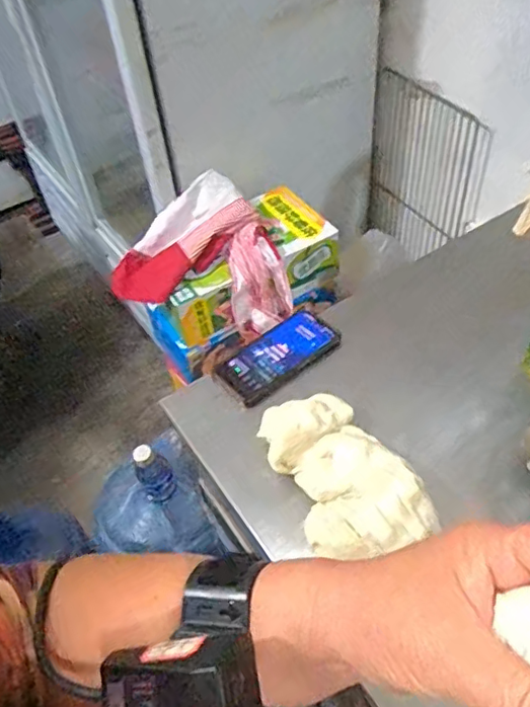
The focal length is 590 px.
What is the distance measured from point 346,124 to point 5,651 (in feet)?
4.390

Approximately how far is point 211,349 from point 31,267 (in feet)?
4.668

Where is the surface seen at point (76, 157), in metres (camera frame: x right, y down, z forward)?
(-0.720, -0.749, 2.285)

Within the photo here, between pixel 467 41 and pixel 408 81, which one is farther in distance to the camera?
pixel 408 81

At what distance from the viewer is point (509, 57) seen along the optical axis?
3.545 ft

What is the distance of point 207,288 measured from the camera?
108.4cm

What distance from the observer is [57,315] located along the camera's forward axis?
191.3cm

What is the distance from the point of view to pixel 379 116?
138.0 cm

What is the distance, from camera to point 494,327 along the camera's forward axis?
0.785 metres

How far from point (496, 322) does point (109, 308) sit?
138.5 centimetres

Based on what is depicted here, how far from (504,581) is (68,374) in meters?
1.874

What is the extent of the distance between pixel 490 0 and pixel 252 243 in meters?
0.604

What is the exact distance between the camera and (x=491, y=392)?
0.749 metres

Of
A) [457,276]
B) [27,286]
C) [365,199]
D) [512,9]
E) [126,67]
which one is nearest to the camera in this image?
[457,276]

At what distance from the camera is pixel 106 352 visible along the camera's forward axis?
1.953m

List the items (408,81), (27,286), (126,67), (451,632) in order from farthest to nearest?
1. (27,286)
2. (408,81)
3. (126,67)
4. (451,632)

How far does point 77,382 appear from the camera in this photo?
1.959 m

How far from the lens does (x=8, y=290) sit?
7.594 ft

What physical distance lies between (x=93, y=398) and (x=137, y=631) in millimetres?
1750

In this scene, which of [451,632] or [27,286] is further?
[27,286]

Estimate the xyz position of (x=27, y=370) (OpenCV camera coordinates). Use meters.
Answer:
(-0.753, 0.053, 1.900)

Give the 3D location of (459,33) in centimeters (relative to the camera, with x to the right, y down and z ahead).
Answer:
(37.4, -61.4, 113.2)

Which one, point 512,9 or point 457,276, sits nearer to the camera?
point 457,276
